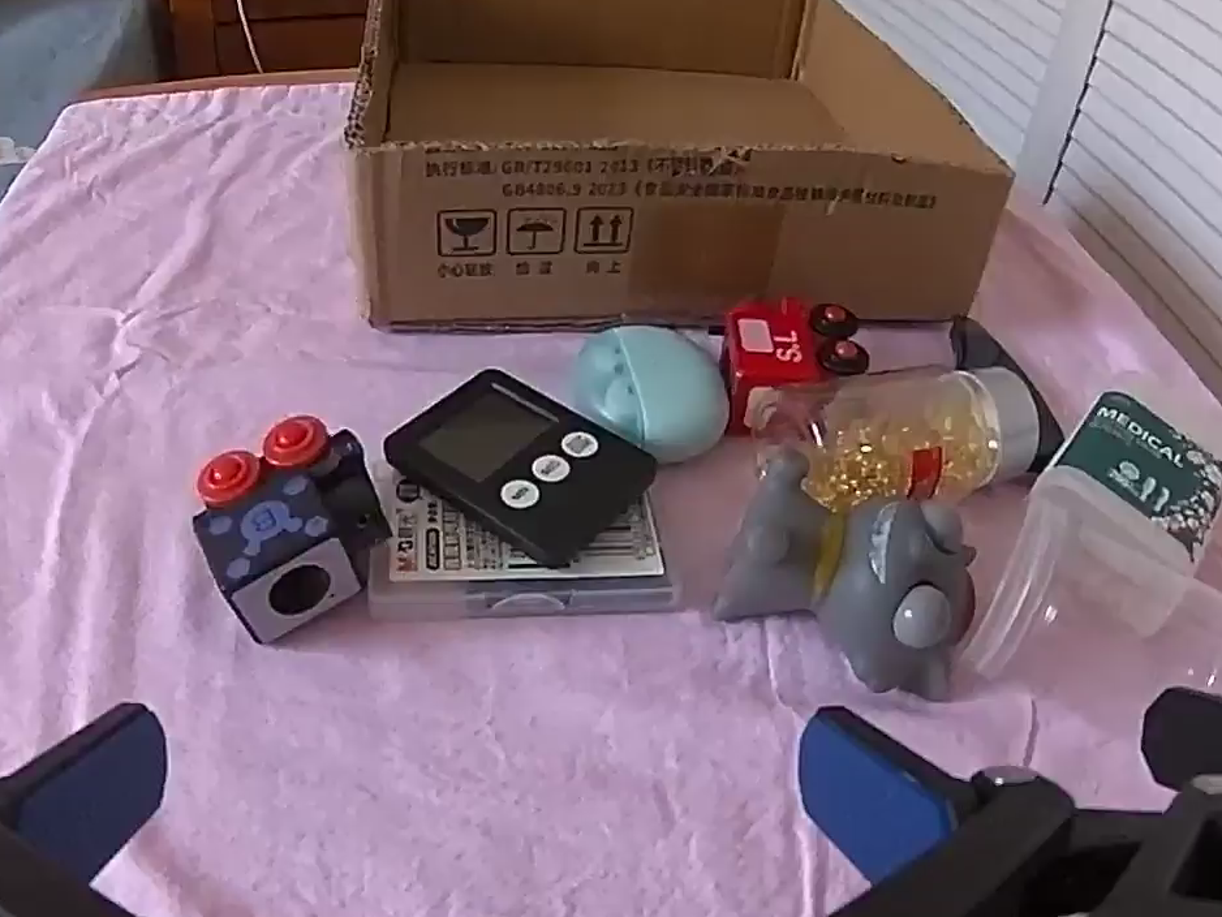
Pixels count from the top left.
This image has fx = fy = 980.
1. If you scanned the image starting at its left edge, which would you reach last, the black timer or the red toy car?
The red toy car
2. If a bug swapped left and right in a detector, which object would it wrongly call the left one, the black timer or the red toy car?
The red toy car
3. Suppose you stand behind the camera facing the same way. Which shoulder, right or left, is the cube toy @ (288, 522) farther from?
Right
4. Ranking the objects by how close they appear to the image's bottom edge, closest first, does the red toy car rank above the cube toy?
No
